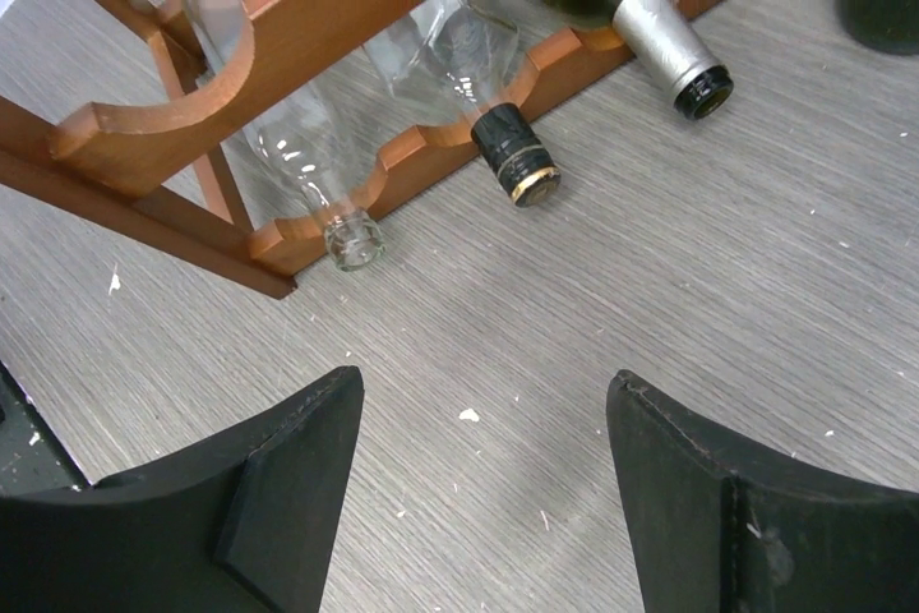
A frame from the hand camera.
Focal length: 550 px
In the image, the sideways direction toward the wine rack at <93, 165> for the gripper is left.
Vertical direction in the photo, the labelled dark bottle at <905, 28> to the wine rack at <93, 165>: down.
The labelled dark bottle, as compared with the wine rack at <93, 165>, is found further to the right in the image.
